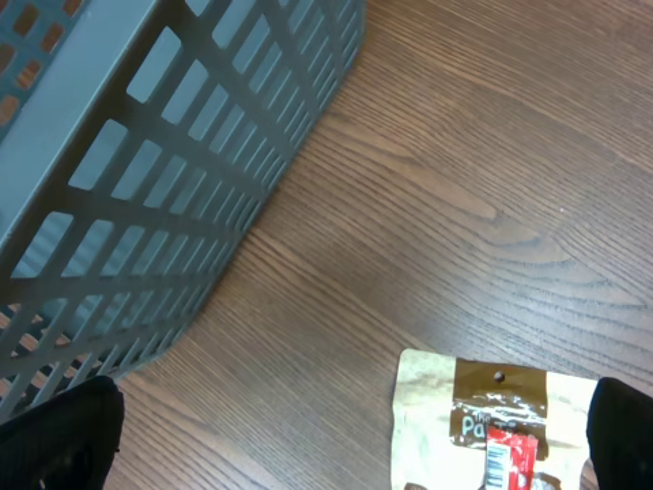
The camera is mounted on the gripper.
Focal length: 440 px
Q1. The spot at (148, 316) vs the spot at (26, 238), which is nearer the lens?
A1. The spot at (26, 238).

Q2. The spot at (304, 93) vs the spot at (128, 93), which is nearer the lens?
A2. The spot at (128, 93).

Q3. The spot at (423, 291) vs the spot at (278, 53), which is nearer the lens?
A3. The spot at (278, 53).

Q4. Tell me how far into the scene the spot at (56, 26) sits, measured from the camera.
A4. Roughly 333 millimeters.

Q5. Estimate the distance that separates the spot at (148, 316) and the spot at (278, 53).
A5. Roughly 171 millimeters.

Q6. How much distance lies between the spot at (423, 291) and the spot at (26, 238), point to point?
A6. Roughly 284 millimeters.

